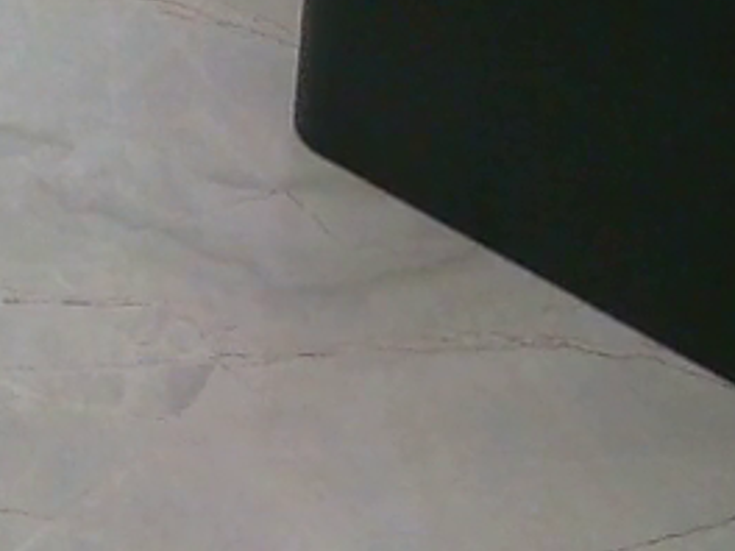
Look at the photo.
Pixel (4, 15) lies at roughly 0.231 m from the camera.
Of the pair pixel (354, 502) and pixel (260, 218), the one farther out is pixel (260, 218).
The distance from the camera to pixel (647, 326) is 0.189 m.
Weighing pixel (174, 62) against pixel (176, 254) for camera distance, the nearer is pixel (176, 254).
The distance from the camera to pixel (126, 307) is 0.182 m.
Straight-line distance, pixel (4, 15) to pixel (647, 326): 0.144 m.
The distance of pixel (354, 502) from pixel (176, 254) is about 0.057 m.
